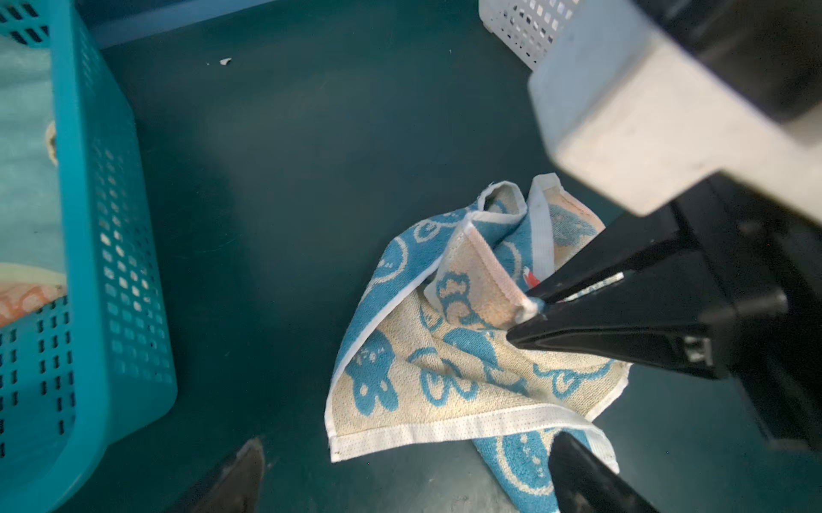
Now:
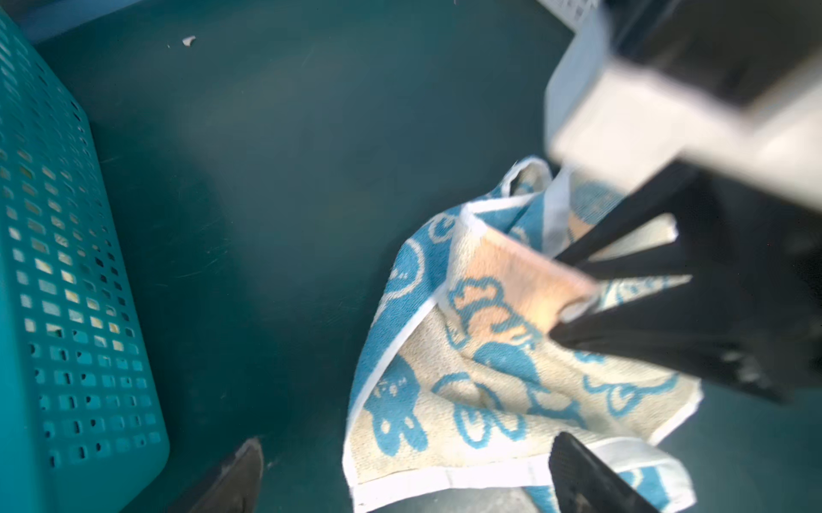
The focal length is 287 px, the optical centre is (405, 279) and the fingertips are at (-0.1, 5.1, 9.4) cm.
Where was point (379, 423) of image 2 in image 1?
[359, 387]
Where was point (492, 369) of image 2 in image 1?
[457, 348]
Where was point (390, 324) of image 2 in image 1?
[373, 303]
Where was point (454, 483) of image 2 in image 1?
[417, 437]
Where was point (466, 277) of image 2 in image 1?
[451, 270]
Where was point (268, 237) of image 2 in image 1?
[276, 226]
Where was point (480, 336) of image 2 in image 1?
[450, 323]
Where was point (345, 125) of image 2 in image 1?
[349, 141]
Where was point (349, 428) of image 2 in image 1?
[332, 387]
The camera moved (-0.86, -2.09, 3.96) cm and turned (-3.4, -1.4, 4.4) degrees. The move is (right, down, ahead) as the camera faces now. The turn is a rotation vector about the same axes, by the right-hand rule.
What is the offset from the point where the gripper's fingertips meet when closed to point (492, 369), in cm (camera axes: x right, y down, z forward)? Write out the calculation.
Match in image 1: (457, 348)
Lens distortion: small
Without the rotation = (457, 348) rotated by (3.4, 1.4, -4.4) degrees = (468, 326)
Parallax in y = 326 − 369 = -43 px
Pixels from centre = 326 − 279 = 47 px
Depth = (focal length × move down − pixels from centre × move ahead) ÷ parallax = (287 × (-2.09) − 47 × 3.96) ÷ (-43) = (-599.83 − 186.12) ÷ (-43) = -785.95 ÷ (-43) = 18.3 cm
Right of the camera ≈ 5.5 cm
Down from the camera ≈ 5.3 cm
From the fingertips = (right, down, depth) − fingertips = (5.5, 5.3, 18.3) − (-0.1, 5.1, 9.4) = (5.6, 0.2, 8.9) cm
If I closed now, would that point be between the fingertips? no
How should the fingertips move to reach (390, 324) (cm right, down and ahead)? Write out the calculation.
Match in image 1: (373, 303)
Lens distortion: small
Without the rotation = (373, 303) rotated by (3.4, 1.4, -4.4) degrees = (381, 288)
Parallax in y = 288 − 324 = -36 px
Pixels from centre = 288 − 279 = 9 px
Depth = (focal length × move down − pixels from centre × move ahead) ÷ parallax = (287 × (-2.09) − 9 × 3.96) ÷ (-36) = (-599.83 − 35.64) ÷ (-36) = -635.47 ÷ (-36) = 17.7 cm
Right of the camera ≈ -1.0 cm
Down from the camera ≈ 2.6 cm
From the fingertips = (right, down, depth) − fingertips = (-1.0, 2.6, 17.7) − (-0.1, 5.1, 9.4) = (-0.9, -2.5, 8.3) cm
If I closed now, would that point be between the fingertips? no
